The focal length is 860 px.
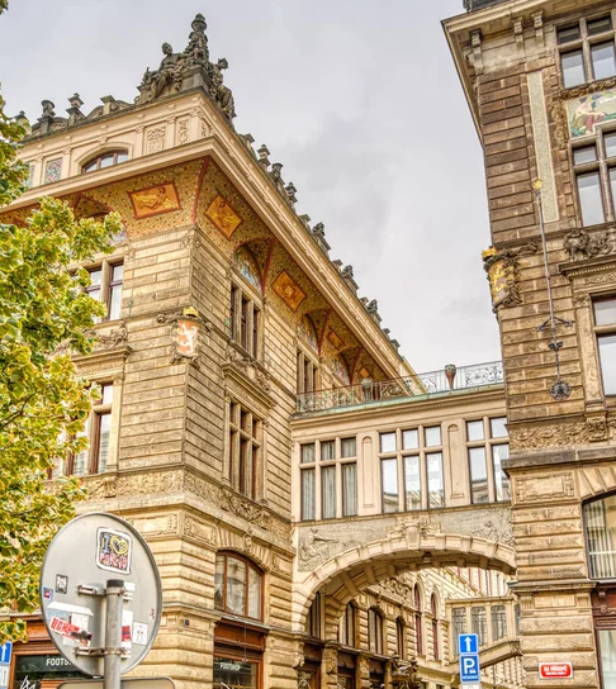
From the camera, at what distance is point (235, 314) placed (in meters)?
29.6

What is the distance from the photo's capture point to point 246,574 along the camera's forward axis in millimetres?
27771

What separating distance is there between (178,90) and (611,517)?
19.1 metres

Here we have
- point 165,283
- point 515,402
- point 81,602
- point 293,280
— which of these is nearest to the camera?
point 81,602

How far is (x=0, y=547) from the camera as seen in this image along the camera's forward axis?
11384mm

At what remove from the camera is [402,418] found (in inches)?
1215

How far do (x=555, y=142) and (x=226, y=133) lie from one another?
1131 centimetres

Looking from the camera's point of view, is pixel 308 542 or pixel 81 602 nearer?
pixel 81 602

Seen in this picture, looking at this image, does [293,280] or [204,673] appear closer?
[204,673]

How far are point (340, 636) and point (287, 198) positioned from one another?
59.6 feet

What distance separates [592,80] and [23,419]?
713 inches

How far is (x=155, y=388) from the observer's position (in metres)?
25.5

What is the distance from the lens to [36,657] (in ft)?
80.2

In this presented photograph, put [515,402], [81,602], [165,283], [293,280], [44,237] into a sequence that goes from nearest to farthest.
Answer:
[81,602], [44,237], [515,402], [165,283], [293,280]

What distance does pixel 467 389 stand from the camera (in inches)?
1172

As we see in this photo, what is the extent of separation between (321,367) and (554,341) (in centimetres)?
1751

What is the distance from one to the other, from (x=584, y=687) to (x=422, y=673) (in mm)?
29341

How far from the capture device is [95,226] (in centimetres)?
1477

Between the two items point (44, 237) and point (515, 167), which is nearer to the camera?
point (44, 237)

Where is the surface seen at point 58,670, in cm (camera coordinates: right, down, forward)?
(-696, 912, 2406)

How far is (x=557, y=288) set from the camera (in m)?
21.7

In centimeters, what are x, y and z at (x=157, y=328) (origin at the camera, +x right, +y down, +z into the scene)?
(-459, -48, 2624)

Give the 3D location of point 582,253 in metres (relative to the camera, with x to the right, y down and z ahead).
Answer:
(6.88, -2.27, 21.66)
